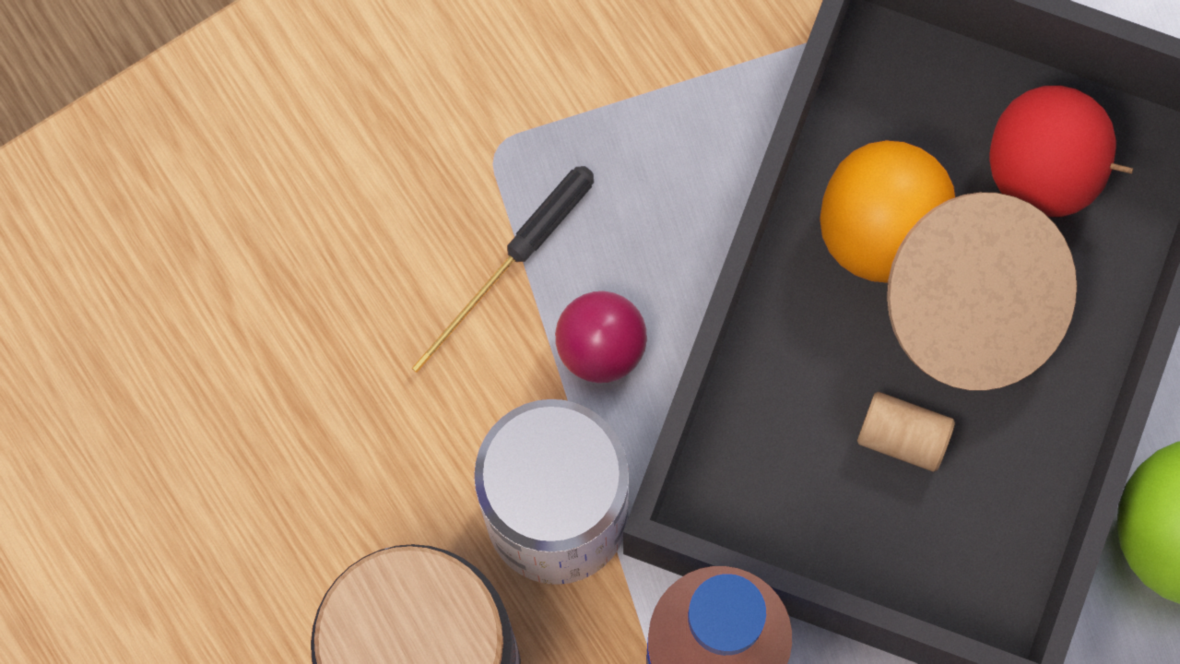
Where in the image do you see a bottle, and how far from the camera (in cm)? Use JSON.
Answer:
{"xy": [719, 621], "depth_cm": 118.9}

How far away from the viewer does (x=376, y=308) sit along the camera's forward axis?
1.45 metres

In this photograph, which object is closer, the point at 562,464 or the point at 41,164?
the point at 562,464

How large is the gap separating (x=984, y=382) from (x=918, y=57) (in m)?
0.17

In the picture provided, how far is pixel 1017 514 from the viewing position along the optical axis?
1.43m

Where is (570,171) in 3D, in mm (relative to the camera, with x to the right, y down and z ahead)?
(-9, -76, 1456)

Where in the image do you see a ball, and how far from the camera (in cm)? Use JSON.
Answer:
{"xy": [601, 337], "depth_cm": 140.5}

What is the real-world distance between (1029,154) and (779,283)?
134 millimetres

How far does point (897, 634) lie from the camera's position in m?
1.35

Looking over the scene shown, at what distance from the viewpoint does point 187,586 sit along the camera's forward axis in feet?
4.68

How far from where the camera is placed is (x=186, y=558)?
1429mm

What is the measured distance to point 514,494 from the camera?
131.0 cm

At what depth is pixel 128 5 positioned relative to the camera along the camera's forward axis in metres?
2.18

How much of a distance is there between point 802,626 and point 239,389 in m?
0.29

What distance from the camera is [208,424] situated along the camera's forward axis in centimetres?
144.2

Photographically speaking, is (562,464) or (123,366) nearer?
(562,464)

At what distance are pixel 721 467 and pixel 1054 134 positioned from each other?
8.53 inches

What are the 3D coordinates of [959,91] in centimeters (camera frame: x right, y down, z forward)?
(17.6, -11.5, 146.7)
